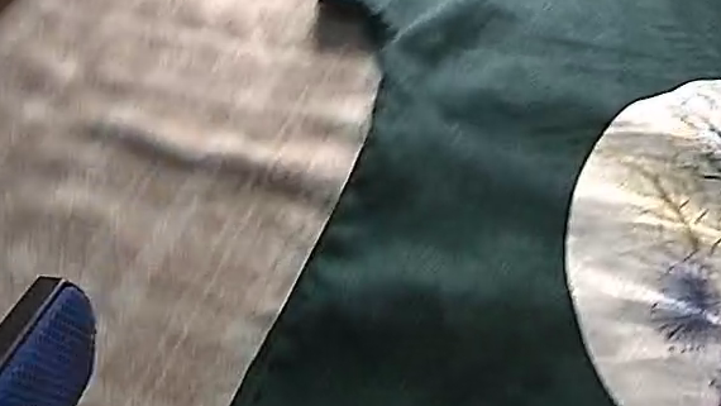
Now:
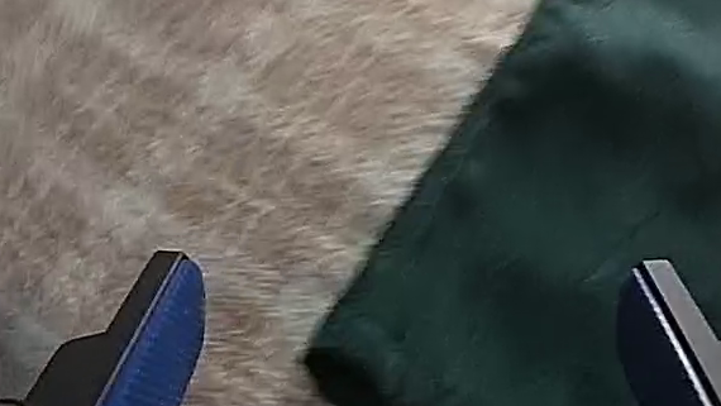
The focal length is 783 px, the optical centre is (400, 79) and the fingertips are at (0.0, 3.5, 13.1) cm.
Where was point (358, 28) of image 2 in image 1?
[170, 319]
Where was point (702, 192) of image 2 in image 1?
[460, 391]
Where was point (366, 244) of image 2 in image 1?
out of view
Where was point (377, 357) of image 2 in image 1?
out of view
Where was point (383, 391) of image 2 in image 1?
out of view
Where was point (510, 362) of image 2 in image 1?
out of view
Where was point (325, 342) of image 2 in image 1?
out of view
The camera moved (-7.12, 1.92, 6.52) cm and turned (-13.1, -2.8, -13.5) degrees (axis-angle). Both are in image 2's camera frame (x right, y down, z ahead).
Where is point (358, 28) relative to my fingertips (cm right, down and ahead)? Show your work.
In image 1: (170, 319)
Lens distortion: too large to triangulate
Estimated depth: about 22.1 cm
Right of the camera = (x - centre x) * depth / focal length = (358 - 400) * 22.1 / 783 = -1.2 cm
Down from the camera = (y - centre y) * depth / focal length = (28 - 79) * 22.1 / 783 = -1.4 cm
From the fingertips = (right, down, depth) - fingertips = (-1.2, -1.4, 22.1) - (0.0, 3.5, 13.1) = (-1.2, -4.9, 9.0) cm
Between the fingers? no
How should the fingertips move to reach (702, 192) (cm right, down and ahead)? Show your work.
In image 1: (460, 391)
Lens distortion: too large to triangulate
Estimated depth: about 20.7 cm
Right of the camera: about 8.5 cm
Down from the camera: about 3.2 cm
From the fingertips = (right, down, depth) - fingertips = (8.5, 3.2, 20.7) - (0.0, 3.5, 13.1) = (8.5, -0.3, 7.6) cm
Between the fingers? no
